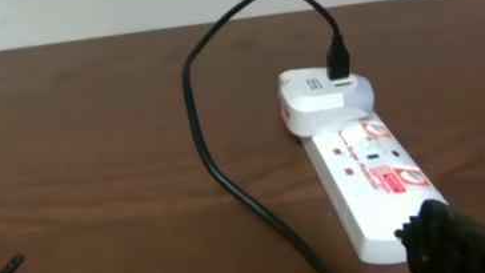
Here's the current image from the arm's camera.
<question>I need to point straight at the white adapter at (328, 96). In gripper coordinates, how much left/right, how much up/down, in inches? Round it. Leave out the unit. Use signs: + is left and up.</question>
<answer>(-4, -3)</answer>
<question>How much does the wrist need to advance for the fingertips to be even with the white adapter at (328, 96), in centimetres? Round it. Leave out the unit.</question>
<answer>23</answer>
